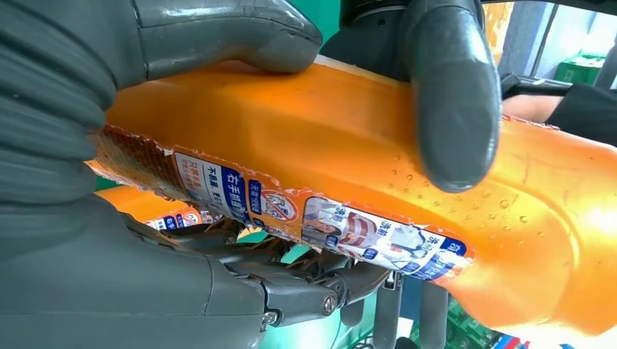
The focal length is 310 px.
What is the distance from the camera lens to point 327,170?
0.09 m

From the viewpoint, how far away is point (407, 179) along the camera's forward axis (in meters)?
0.09

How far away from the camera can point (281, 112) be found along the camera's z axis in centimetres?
9.2

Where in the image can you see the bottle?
(350, 153)
